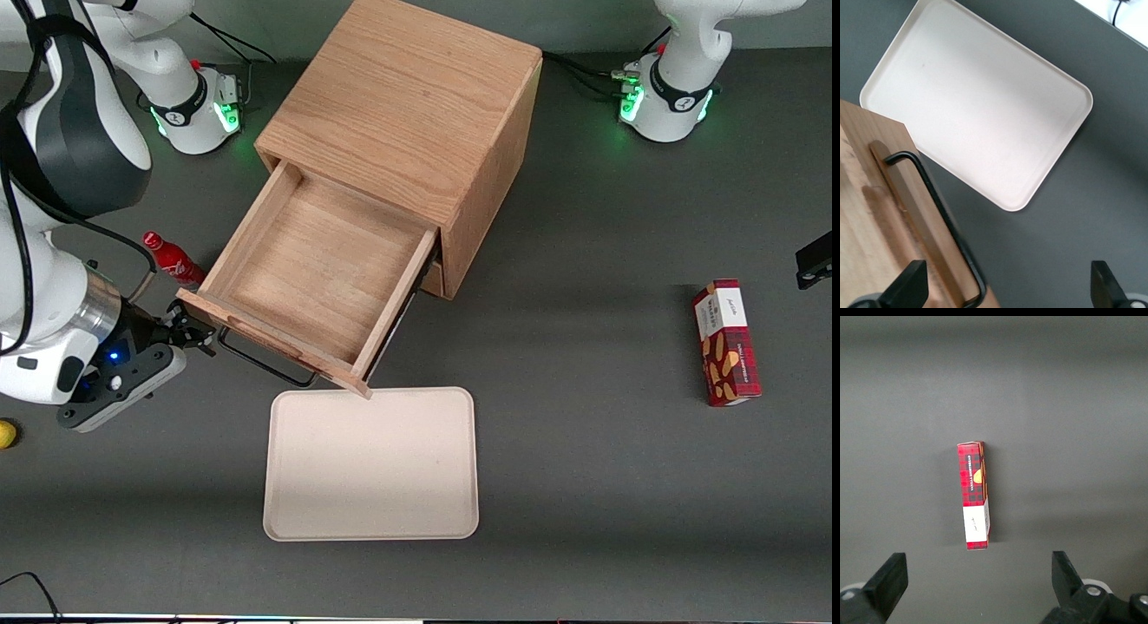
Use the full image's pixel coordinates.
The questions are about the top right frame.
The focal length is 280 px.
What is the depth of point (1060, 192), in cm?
52.2
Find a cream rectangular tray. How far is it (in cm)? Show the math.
Position in the image: (980, 105)
Opposite edges: (890, 45), (1058, 157)
Size in pixels = √((1058 - 890)² + (157 - 45)²) = 202 px
True size ≈ 38.8 cm
Depth = focal length · true size / size in pixels = 280 · 38.8 / 202 = 53.8 cm
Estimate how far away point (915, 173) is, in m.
0.301
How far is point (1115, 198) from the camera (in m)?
0.516
